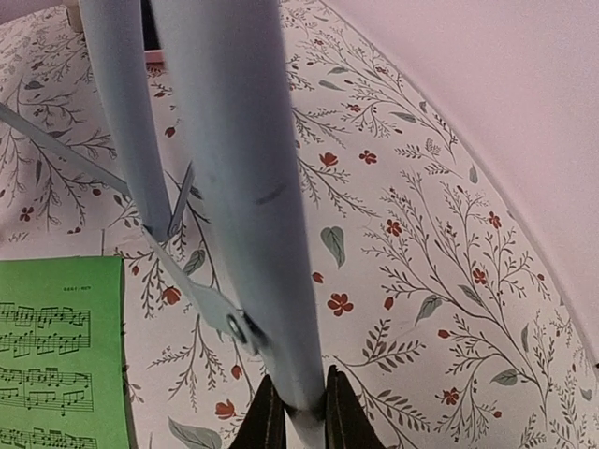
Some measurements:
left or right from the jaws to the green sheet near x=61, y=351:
Left.
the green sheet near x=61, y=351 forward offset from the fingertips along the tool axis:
3.9 centimetres.
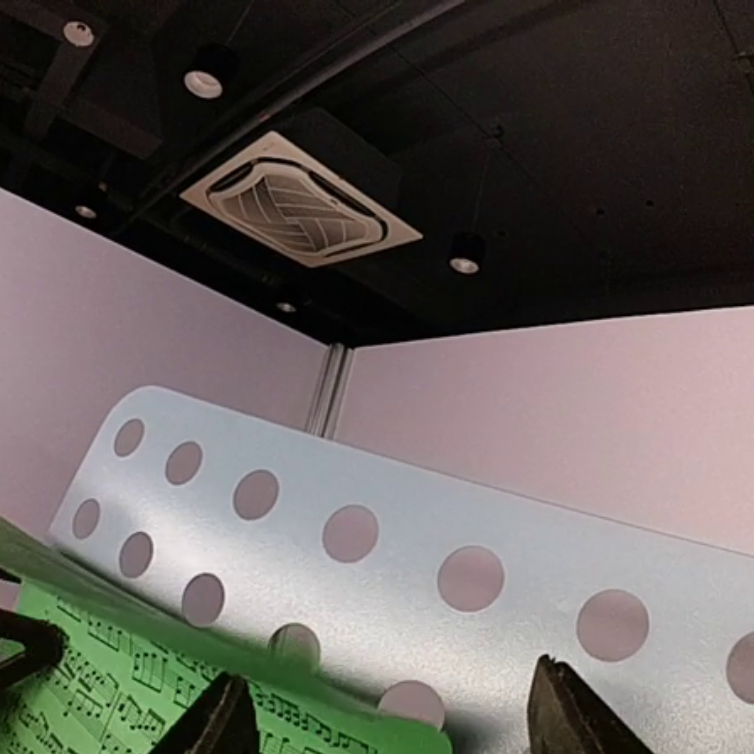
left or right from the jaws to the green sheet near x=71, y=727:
Left.
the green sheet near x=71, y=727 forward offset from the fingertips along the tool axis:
3.9 centimetres.
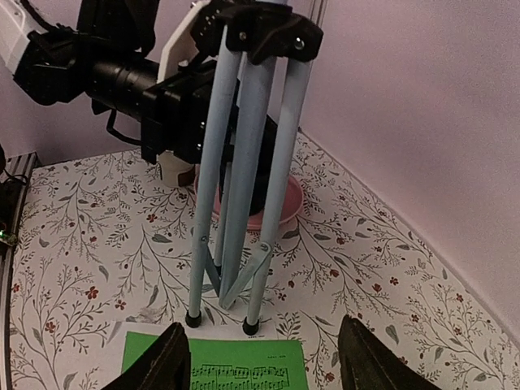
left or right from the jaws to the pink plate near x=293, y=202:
Right.
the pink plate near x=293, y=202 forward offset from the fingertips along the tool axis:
38.4 centimetres.
